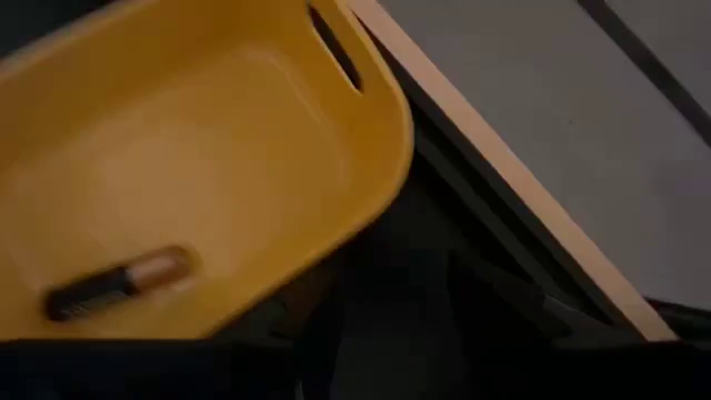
**Question:** If we only count the gripper's forward direction, how far is the copper-topped dark battery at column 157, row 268 from the fingertips?
**Answer:** ~0.024 m

**Question:** Would the gripper have to move left or right to meet the copper-topped dark battery?
**Answer:** left

